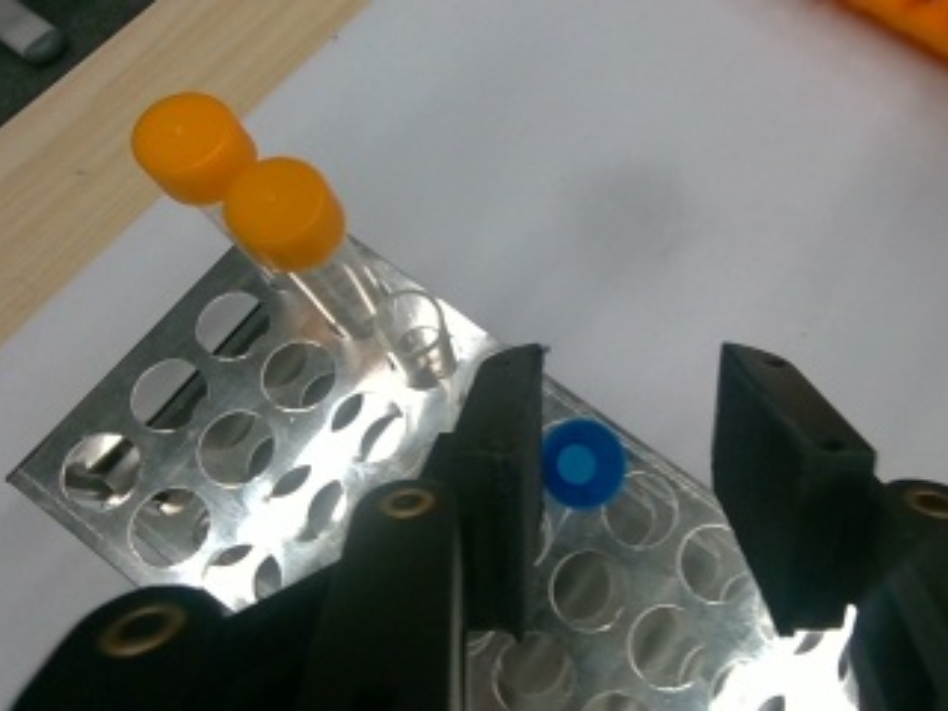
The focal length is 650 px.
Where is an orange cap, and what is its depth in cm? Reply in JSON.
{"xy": [194, 149], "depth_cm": 12.7}
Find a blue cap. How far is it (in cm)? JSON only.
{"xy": [582, 451], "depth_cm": 9.9}
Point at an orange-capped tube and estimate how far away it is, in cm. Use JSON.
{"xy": [282, 205], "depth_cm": 12.4}
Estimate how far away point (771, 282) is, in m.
0.27
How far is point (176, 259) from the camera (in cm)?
25.3
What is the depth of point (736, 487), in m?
0.10
